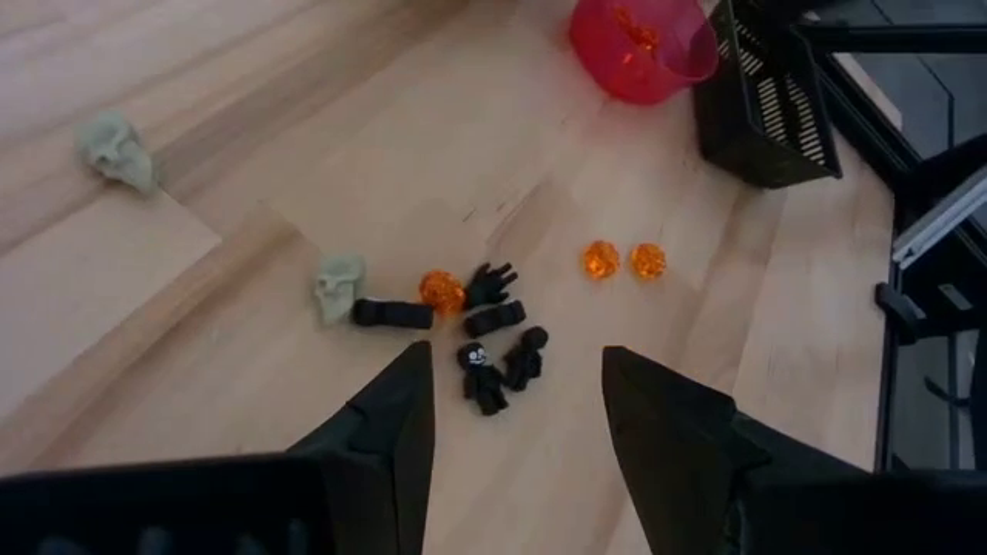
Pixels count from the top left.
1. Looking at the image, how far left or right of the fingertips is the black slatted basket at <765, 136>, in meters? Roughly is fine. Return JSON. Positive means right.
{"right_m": 0.19}
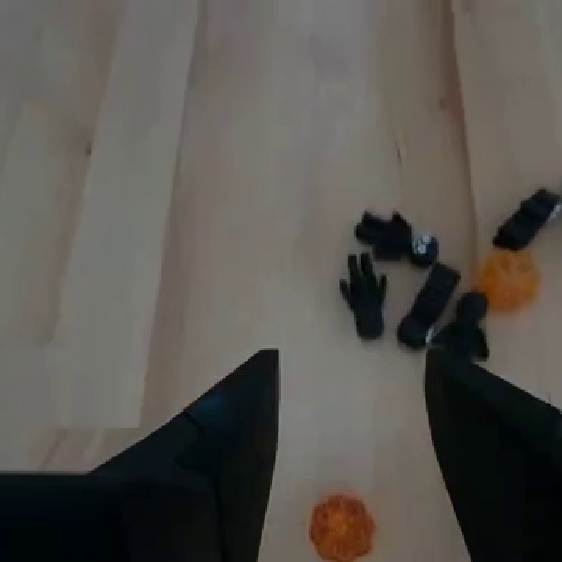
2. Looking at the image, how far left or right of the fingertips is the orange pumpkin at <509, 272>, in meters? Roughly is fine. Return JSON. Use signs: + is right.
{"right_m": 0.07}
